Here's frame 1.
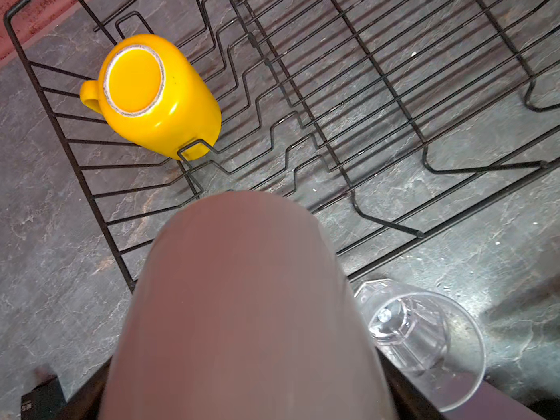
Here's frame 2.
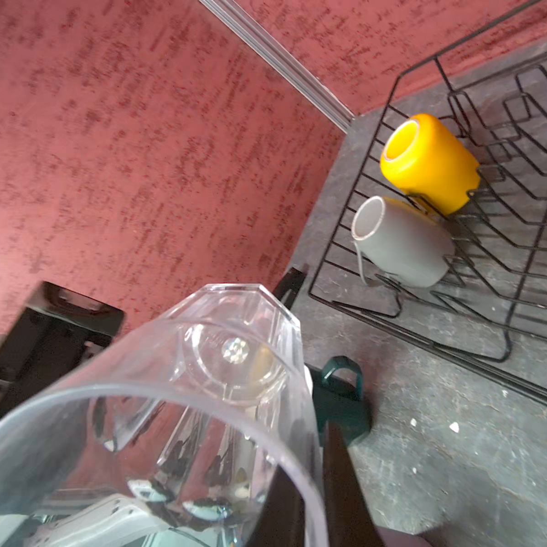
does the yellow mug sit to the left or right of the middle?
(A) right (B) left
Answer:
A
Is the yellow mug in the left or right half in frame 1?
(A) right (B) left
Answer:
B
